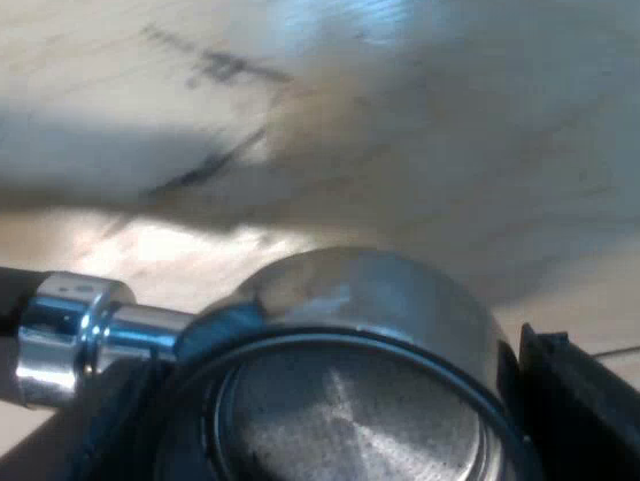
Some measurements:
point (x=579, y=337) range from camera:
0.167 meters
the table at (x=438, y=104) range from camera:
0.151 meters
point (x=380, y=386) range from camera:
0.123 meters
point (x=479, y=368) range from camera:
0.104 meters
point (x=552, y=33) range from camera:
0.142 meters
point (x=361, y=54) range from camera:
0.150 meters
